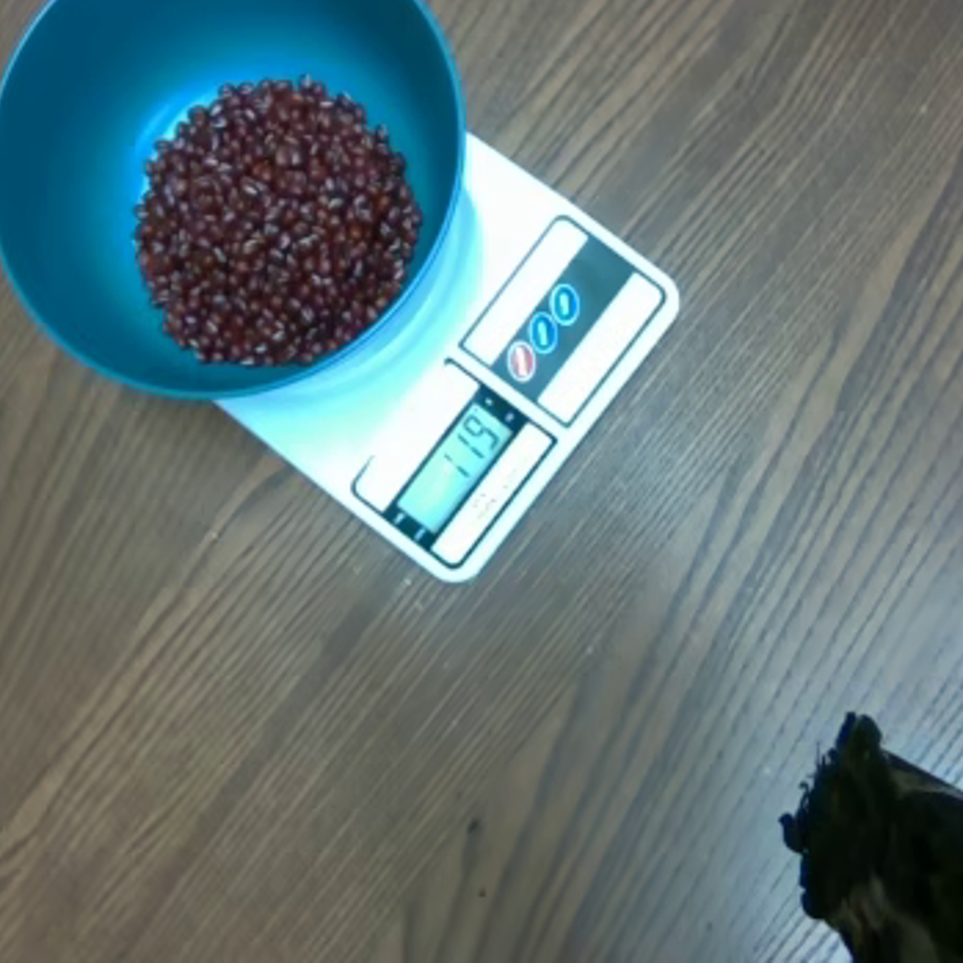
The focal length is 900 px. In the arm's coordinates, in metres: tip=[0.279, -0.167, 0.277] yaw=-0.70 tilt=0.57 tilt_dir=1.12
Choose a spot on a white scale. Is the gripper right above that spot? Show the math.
White scale: pixel (434, 429)
Going straight down, the gripper lands at: (505, 611)
Gap right in the image ≈ -0.028 m
Gap up in the image ≈ 0.074 m
Image right, in the arm's axes = (cos(yaw), sin(yaw)) = (cos(-0.70), sin(-0.70)) = (0.765, -0.644)
Image up, in the arm's axes = (-sin(yaw), cos(yaw)) = (0.644, 0.765)
Move = gap right * image right + gap up * image up = -0.028 * (0.765, -0.644) + 0.074 * (0.644, 0.765) = (0.026, 0.075) m
Target = tip + move = (0.279, -0.167) + (0.026, 0.075) = (0.305, -0.092) m
Length of the move = sqrt(0.026^2 + 0.075^2) = 0.079 m
Lined up (within 0.02 m)? 0.079 >= 0.02, so no
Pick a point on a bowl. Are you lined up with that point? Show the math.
Bowl: pixel (139, 40)
Going straight down, the gripper lands at: (505, 611)
Gap right in the image ≈ -0.134 m
Gap up in the image ≈ 0.215 m
Image right, in the arm's axes = (cos(yaw), sin(yaw)) = (cos(-0.70), sin(-0.70)) = (0.765, -0.644)
Image up, in the arm's axes = (-sin(yaw), cos(yaw)) = (0.644, 0.765)
Move = gap right * image right + gap up * image up = -0.134 * (0.765, -0.644) + 0.215 * (0.644, 0.765) = (0.036, 0.251) m
Target = tip + move = (0.279, -0.167) + (0.036, 0.251) = (0.315, 0.084) m
Length of the move = sqrt(0.036^2 + 0.251^2) = 0.254 m
Lined up (within 0.02 m)? 0.254 >= 0.02, so no
